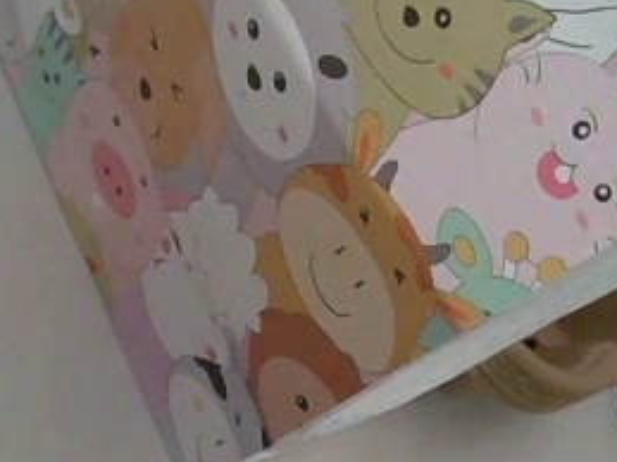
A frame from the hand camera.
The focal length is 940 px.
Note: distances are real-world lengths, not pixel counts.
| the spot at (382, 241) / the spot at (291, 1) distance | 63 mm |
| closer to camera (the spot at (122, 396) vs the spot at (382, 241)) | the spot at (382, 241) |
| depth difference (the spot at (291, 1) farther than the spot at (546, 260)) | 38 mm |
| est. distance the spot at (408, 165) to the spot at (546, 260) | 41 mm |
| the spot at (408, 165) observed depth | 222 mm |
